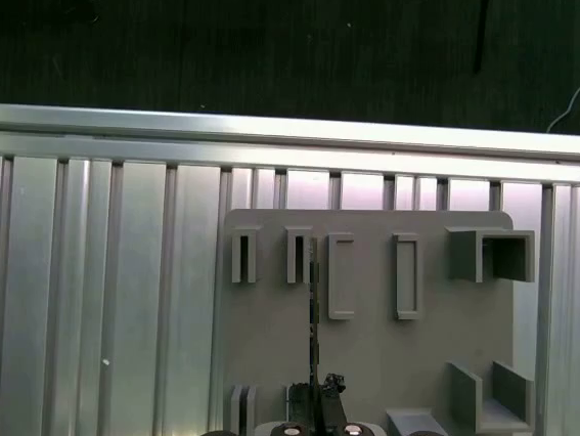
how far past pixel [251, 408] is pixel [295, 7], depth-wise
89.1 centimetres
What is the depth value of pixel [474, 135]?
30.0 centimetres
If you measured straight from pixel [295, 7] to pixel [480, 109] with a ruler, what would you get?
59.7 centimetres
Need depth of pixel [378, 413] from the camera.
28.3 centimetres
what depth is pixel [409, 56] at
115.5 centimetres
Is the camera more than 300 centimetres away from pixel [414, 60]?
no
